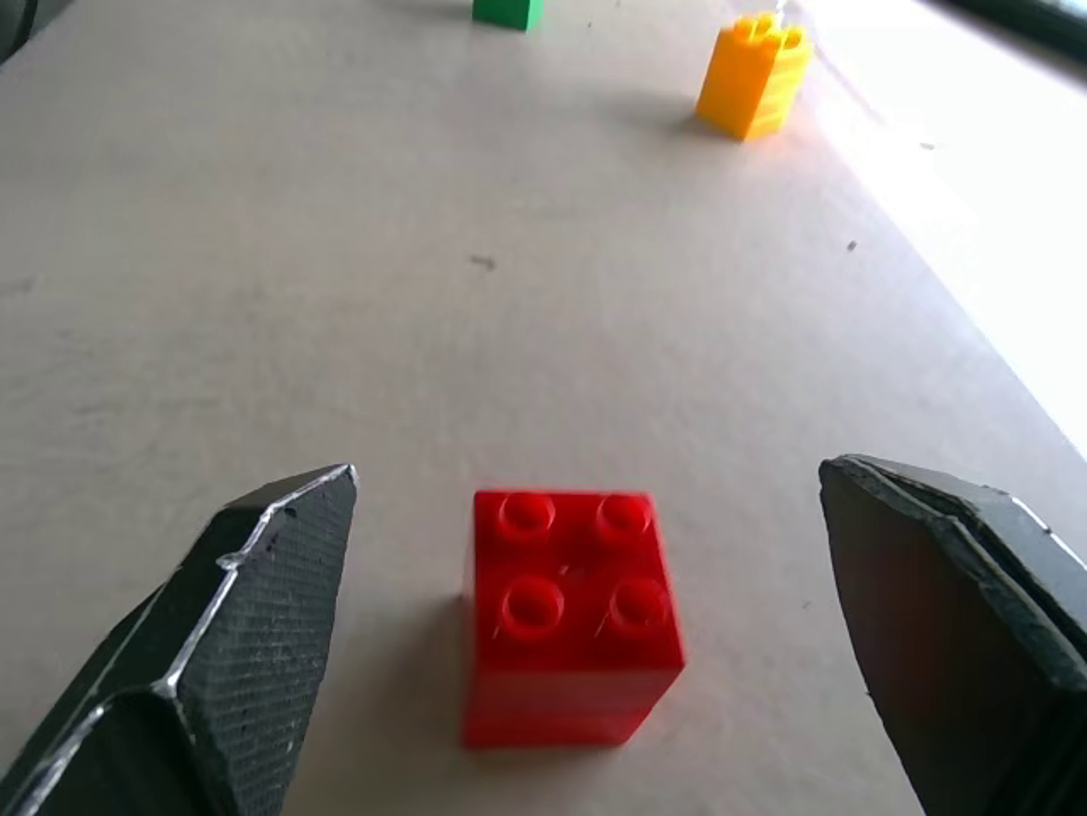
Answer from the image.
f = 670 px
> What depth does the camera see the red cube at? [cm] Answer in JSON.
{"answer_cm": 9.8}
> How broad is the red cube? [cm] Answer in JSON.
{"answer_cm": 3.1}
